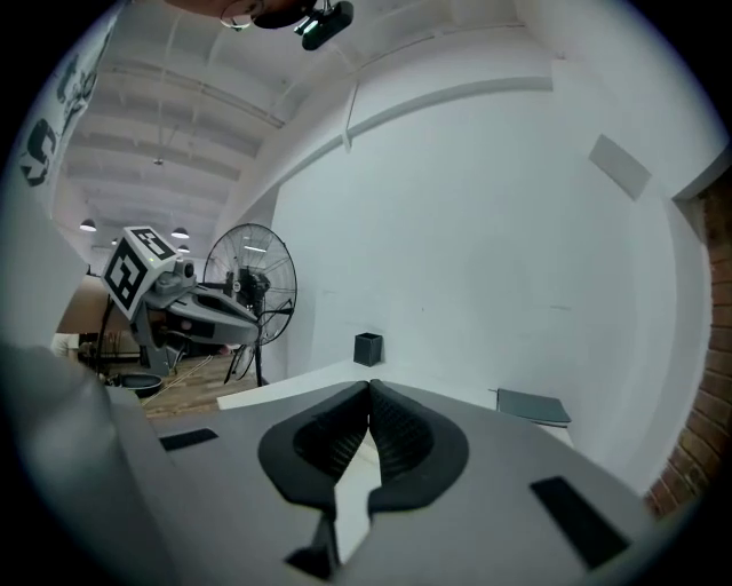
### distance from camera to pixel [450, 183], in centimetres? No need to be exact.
around 62 cm

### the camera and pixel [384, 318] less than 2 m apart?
yep

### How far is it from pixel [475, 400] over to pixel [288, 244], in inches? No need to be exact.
around 61 in

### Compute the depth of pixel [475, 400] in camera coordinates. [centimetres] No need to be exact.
around 45 cm

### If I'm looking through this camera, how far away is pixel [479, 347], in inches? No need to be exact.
around 21 in

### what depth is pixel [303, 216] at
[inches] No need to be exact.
around 49 in

